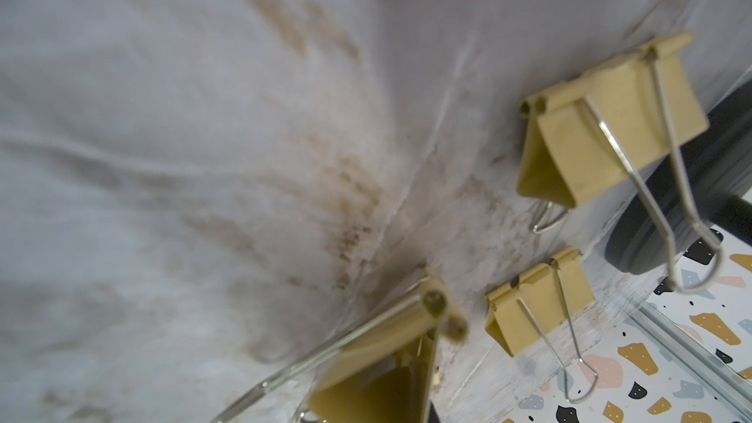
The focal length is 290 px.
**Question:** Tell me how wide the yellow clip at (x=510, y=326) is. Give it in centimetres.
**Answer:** ~2.8 centimetres.

